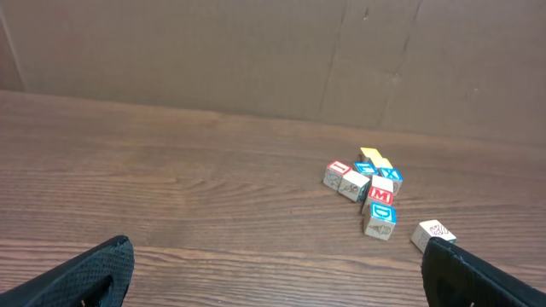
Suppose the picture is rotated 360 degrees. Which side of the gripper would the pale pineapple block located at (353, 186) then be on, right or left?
right
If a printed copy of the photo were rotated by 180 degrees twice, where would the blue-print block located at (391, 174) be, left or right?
right
